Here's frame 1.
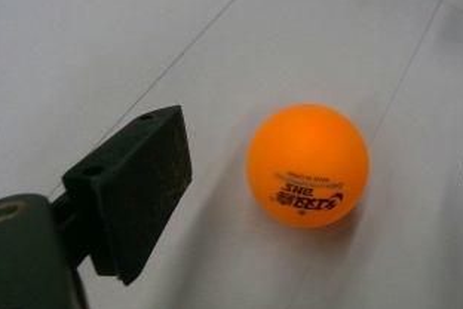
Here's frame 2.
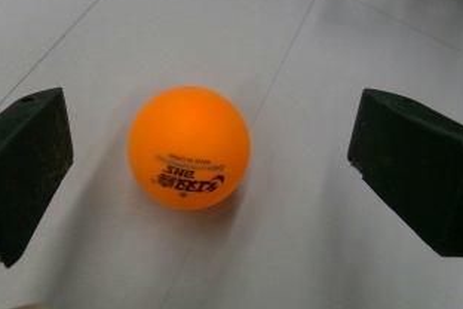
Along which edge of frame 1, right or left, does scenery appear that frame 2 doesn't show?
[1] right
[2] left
2
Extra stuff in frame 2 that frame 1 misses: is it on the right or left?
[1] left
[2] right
2
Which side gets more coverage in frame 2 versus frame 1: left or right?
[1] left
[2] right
2
